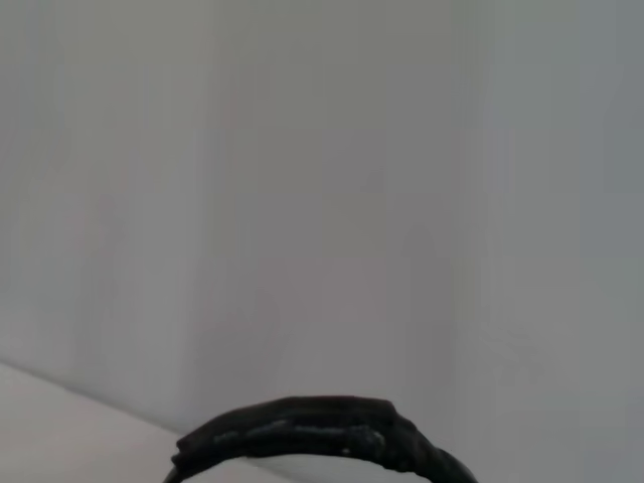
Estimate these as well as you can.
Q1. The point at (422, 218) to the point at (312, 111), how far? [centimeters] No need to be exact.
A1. 14 centimeters

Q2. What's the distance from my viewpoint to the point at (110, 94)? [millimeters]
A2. 662 millimeters

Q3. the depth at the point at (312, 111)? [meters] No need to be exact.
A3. 0.52 meters

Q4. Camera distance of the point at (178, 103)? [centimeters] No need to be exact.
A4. 61 centimeters

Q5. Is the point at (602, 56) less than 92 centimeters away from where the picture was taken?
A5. Yes

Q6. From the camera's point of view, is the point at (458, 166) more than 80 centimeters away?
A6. No

